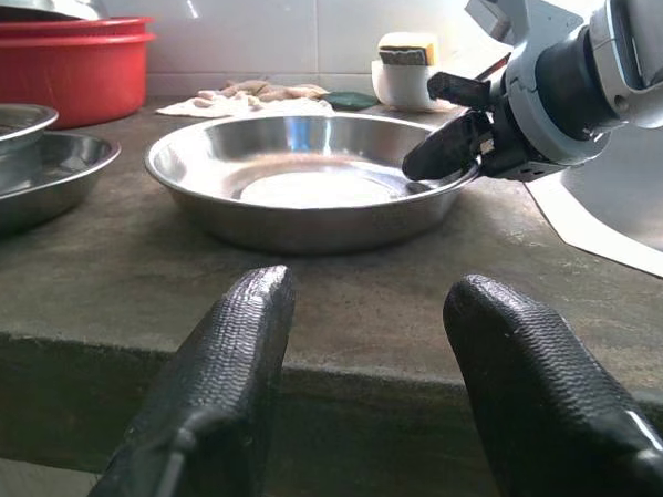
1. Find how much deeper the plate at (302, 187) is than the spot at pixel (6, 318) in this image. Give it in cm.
by 12 cm
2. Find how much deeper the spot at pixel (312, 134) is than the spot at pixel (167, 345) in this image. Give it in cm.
by 17 cm
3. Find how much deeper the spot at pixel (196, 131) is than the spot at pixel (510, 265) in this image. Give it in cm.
by 8 cm
